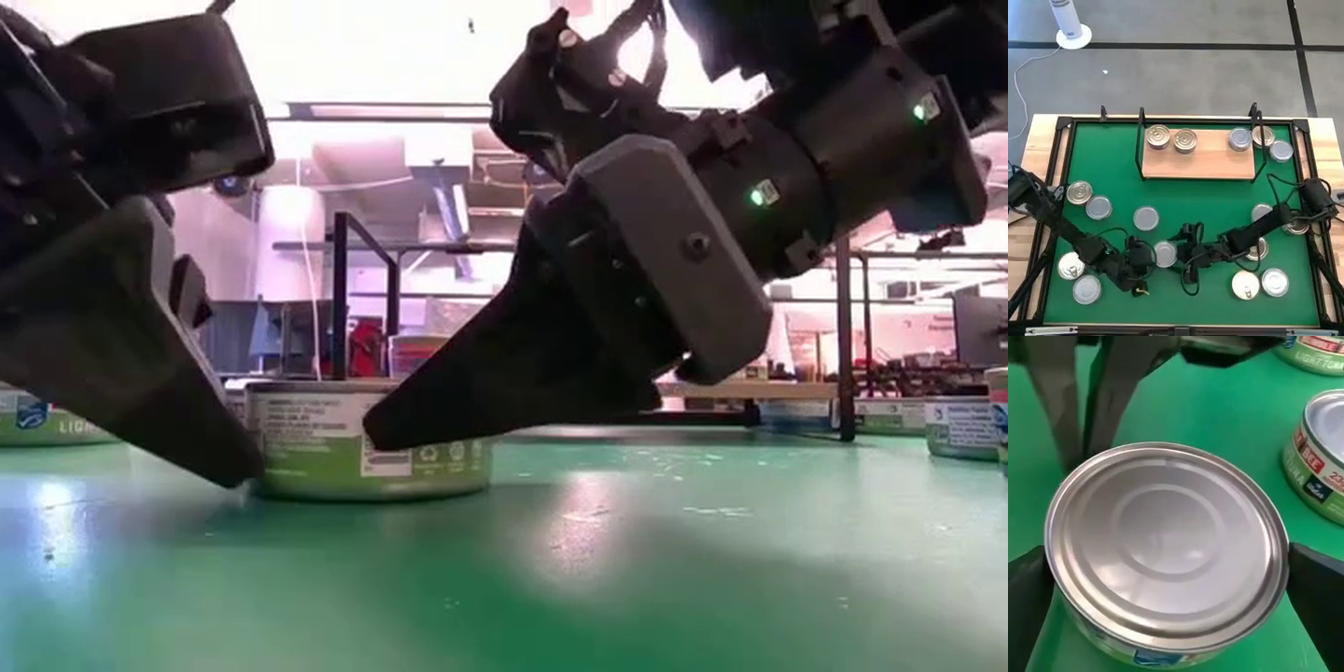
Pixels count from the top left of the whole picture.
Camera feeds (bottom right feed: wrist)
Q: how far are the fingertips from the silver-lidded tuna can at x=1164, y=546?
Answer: The gap is 1.1 cm.
